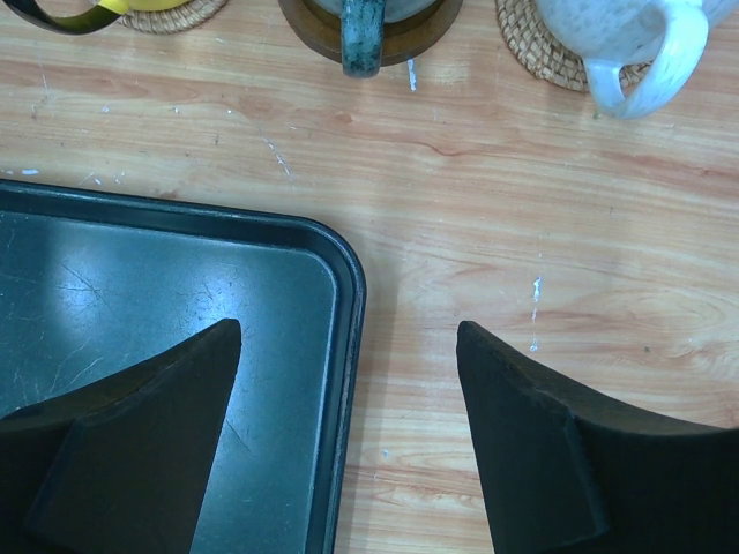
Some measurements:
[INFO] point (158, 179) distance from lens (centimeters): 24.8
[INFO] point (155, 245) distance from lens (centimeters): 24.6
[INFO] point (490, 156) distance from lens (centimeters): 25.1
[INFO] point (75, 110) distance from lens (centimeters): 24.7
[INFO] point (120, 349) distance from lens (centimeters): 24.6
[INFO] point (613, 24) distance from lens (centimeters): 19.4
